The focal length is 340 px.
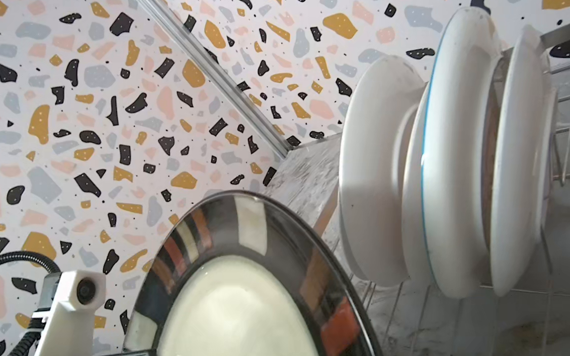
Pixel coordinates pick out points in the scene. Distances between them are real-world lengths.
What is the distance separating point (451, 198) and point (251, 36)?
63.6 centimetres

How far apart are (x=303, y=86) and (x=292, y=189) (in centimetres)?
21.8

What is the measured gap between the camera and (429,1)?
0.503 meters

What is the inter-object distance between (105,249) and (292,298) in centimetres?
68.8

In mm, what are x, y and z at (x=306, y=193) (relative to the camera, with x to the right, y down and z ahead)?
(41, 30, 688)

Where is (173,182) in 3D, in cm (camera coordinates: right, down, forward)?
(-27.2, 1.0, 80.4)

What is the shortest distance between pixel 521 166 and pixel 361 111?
11.1cm

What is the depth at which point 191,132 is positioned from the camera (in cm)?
84.0

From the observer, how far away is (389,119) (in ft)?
0.907

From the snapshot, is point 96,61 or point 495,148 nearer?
point 495,148

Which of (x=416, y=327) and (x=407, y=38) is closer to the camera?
(x=416, y=327)

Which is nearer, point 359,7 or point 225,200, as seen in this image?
point 225,200

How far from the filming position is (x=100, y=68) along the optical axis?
0.738 m

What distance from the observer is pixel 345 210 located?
0.844 feet

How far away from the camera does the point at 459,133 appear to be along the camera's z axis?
0.196 m

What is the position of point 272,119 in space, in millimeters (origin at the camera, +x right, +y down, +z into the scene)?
(-36, -147, 913)

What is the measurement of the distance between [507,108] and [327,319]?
141mm

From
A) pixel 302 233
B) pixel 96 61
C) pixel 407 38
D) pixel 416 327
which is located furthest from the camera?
pixel 96 61

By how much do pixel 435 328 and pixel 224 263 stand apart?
0.234 meters

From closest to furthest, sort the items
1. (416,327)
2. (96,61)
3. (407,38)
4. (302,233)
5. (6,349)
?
(302,233) → (416,327) → (407,38) → (6,349) → (96,61)

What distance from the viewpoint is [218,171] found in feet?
2.846

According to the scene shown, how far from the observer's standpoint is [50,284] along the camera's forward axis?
28.2cm

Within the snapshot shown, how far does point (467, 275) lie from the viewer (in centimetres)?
22.1
